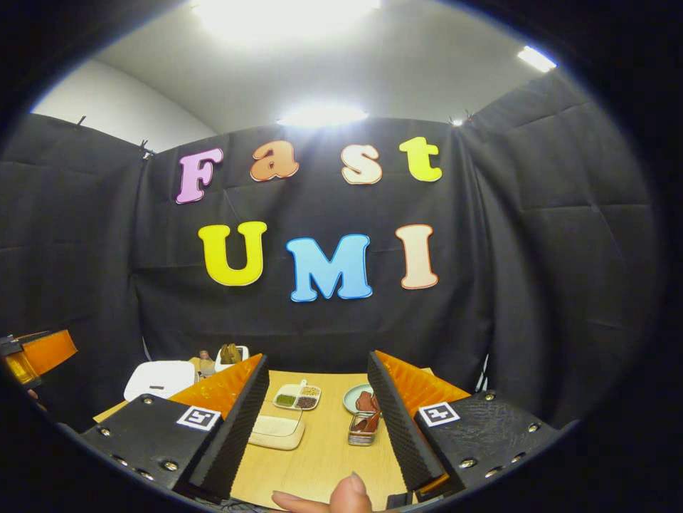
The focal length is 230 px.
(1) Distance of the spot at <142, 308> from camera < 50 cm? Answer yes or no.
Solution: No
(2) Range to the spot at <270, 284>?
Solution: 93.1 cm
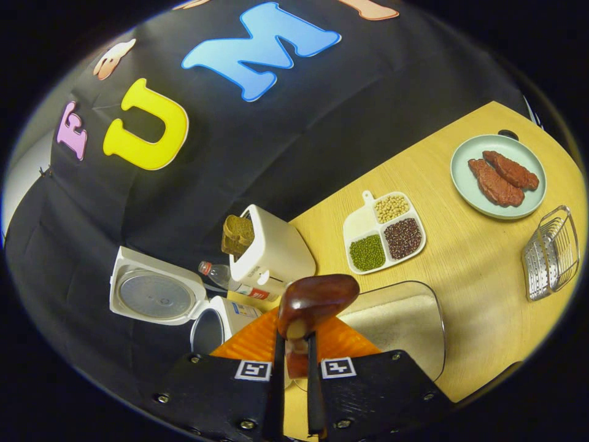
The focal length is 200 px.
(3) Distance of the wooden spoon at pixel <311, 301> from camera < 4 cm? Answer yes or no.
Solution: No
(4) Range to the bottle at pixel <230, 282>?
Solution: 39.3 cm
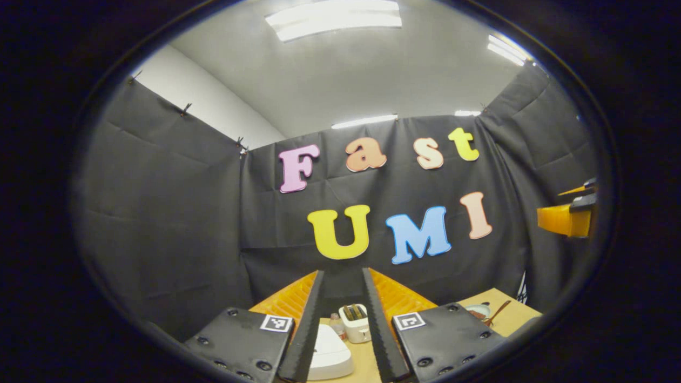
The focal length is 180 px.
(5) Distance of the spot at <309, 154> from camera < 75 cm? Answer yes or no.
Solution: No
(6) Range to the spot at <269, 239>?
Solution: 99.0 cm
